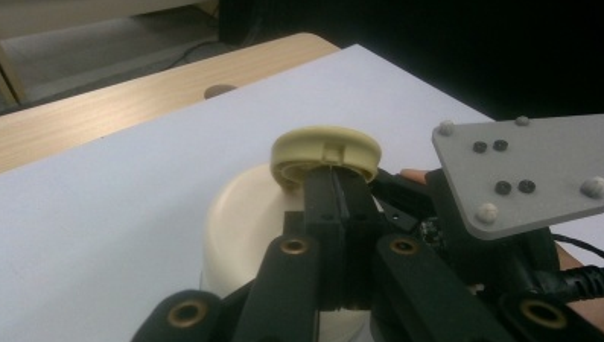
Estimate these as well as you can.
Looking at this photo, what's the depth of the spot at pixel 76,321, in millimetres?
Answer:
193 mm
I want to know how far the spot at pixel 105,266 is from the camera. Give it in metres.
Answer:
0.218 m
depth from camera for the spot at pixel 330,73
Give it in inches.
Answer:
17.8 in
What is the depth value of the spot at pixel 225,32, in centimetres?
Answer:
159.2 cm
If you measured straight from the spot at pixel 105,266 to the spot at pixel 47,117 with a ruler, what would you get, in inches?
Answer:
8.2 in
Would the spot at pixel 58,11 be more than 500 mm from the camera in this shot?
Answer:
yes
